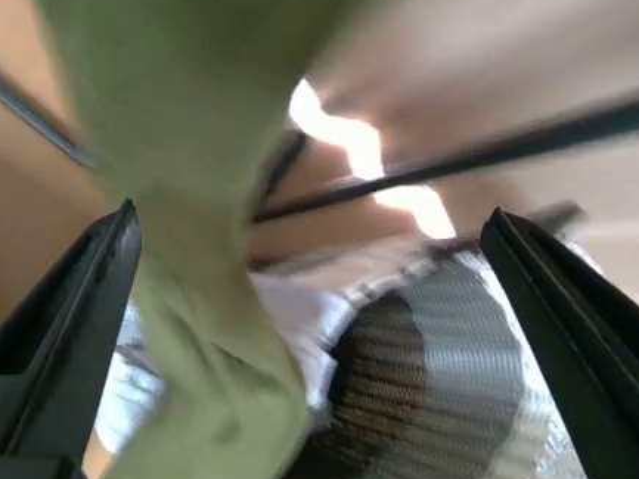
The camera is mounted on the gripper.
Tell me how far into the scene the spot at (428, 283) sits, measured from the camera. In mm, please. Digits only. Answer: 652
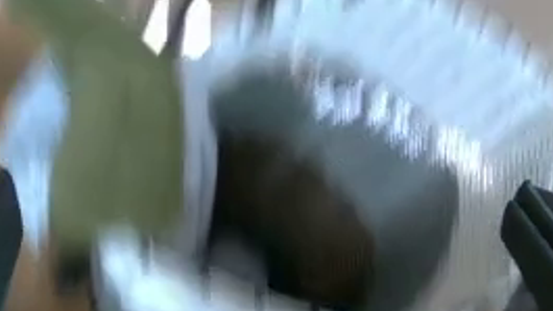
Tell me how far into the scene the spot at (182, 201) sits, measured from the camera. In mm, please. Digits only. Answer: 459
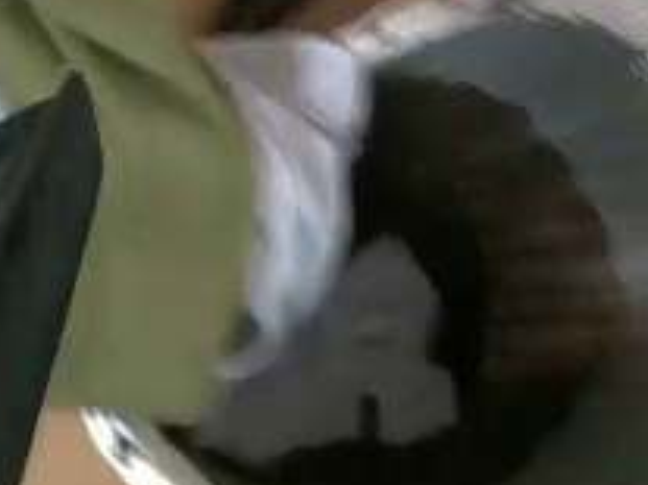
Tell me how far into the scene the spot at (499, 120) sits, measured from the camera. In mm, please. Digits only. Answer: 776
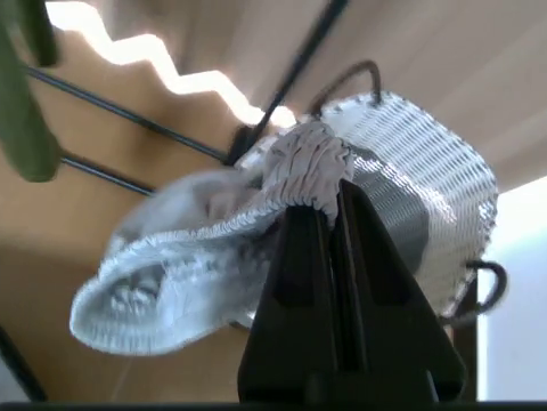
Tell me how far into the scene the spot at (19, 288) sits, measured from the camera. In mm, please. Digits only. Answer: 695
